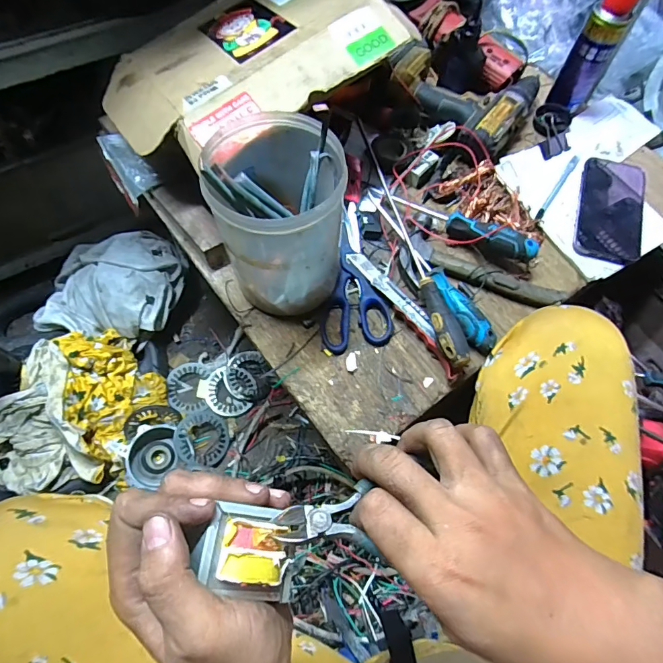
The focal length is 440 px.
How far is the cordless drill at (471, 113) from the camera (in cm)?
63.6
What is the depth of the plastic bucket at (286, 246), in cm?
47.6
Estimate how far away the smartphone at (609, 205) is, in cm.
57.6
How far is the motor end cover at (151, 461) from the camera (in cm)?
73.1
